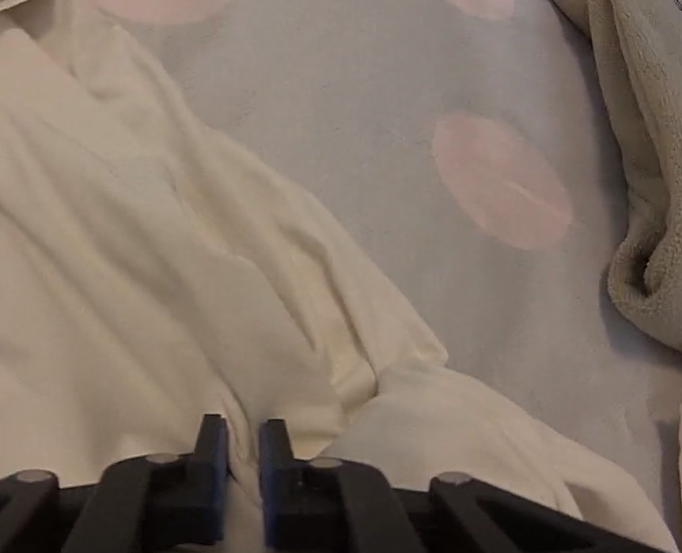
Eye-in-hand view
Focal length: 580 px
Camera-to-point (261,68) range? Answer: 0.233 metres
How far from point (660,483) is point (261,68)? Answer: 0.242 metres
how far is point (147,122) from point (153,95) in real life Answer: 0.020 metres
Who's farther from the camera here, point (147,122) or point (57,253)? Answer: point (147,122)
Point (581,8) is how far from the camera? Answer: 0.314 metres
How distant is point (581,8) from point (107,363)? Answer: 0.330 metres
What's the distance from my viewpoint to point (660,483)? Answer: 0.215 metres
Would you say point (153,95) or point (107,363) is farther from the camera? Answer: point (153,95)
